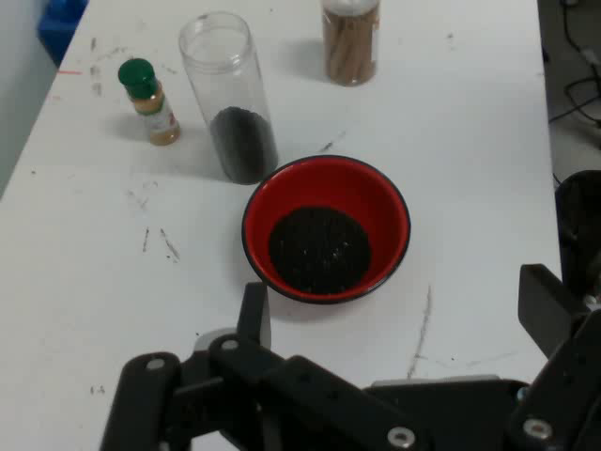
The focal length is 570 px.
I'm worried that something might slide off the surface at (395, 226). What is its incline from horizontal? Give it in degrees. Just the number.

69

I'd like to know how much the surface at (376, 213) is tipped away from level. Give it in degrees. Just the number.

65

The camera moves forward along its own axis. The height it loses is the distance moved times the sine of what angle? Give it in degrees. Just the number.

61

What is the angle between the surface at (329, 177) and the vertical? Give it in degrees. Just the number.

21

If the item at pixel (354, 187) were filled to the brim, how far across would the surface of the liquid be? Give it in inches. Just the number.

6

